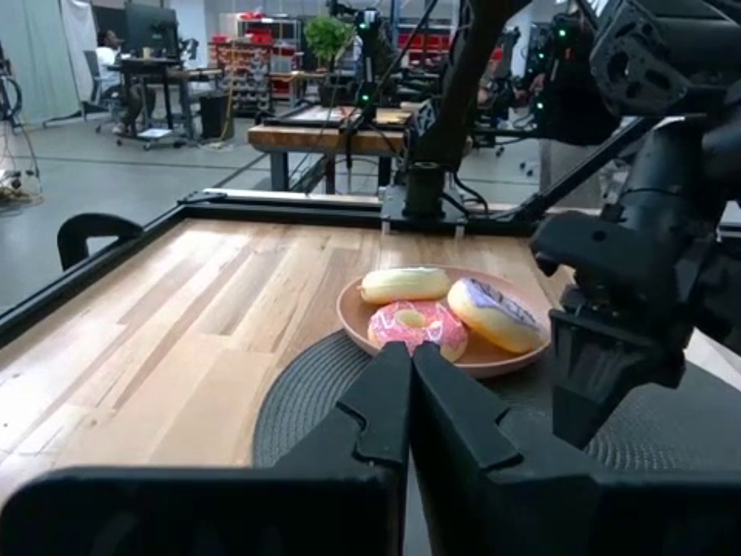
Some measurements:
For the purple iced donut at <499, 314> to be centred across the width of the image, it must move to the left.
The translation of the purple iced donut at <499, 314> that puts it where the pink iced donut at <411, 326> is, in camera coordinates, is 6.9 cm left, 1.0 cm down and 0.2 cm forward.
